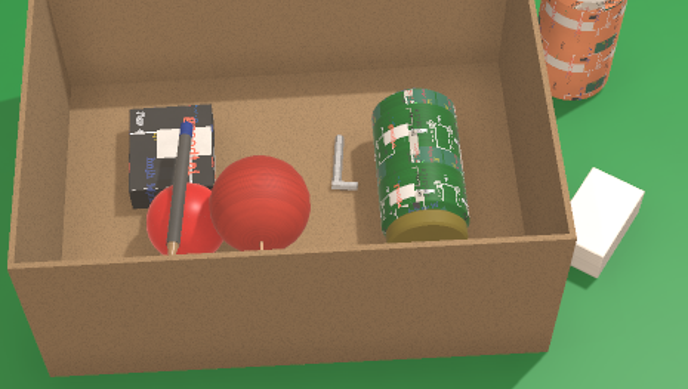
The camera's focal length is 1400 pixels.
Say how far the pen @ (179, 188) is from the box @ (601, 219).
1.1 feet
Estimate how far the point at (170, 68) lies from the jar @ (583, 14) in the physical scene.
1.2 feet
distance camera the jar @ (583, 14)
3.8 feet
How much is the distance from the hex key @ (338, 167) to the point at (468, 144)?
0.4 feet
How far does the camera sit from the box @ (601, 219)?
3.8 feet
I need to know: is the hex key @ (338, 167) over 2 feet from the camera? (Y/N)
Y
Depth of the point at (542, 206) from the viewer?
3.6 feet
